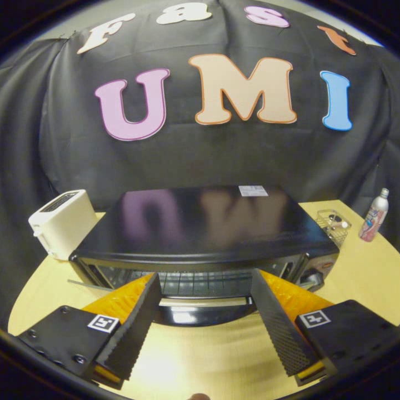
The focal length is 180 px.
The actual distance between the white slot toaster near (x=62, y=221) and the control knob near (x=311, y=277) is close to 55.7 centimeters.
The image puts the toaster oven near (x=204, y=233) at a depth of 21.1 centimeters.
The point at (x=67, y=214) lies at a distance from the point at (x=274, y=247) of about 50.7 centimeters.
